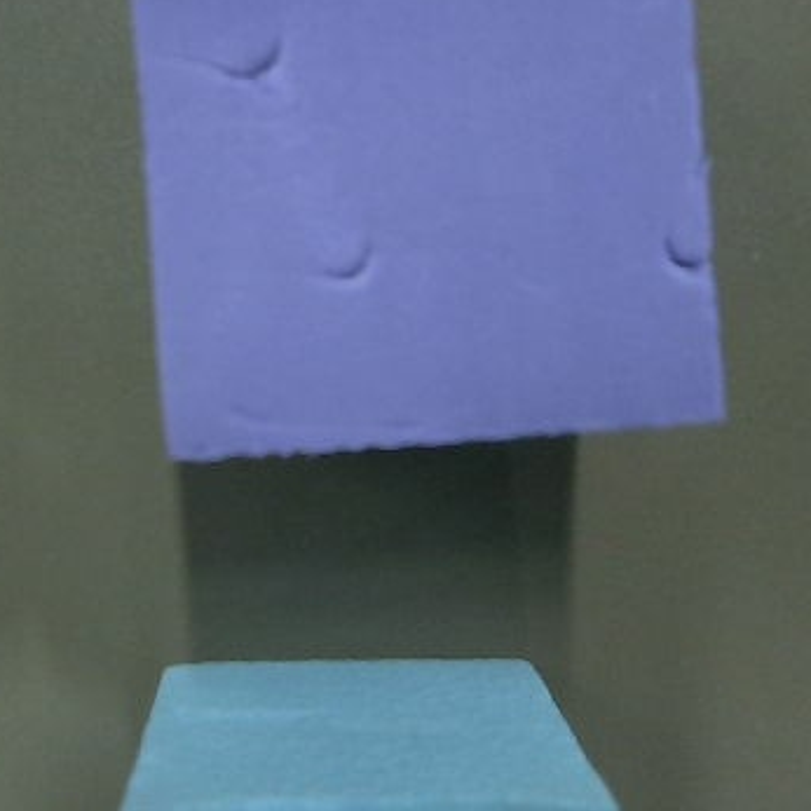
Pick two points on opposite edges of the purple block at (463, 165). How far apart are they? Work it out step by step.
True size ≈ 6.1 cm
Edge pixels: (149, 189), (701, 148)
Size in pixels = sqrt((701 - 149)^2 + (189 - 148)^2) = 554 px
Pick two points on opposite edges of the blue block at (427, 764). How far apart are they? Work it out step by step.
True size ≈ 5.5 cm
Edge pixels: (137, 764), (589, 764)
Size in pixels = 589 - 137 = 452 px
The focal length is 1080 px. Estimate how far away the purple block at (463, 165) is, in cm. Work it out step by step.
Distance from the camera = focal length * true size / size in pixels = 1080 * 6.1 / 554 = 11.9 cm
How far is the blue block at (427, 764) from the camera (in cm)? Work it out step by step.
Distance from the camera = focal length * true size / size in pixels = 1080 * 5.5 / 452 = 13.1 cm
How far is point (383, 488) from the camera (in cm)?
18.6
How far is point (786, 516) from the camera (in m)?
0.185
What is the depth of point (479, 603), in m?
0.186
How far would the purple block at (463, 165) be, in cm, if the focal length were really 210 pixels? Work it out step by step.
Distance from the camera = focal length * true size / size in pixels = 210 * 6.1 / 554 = 2.3 cm
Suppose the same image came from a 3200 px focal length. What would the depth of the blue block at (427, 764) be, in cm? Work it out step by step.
Distance from the camera = focal length * true size / size in pixels = 3200 * 5.5 / 452 = 38.9 cm
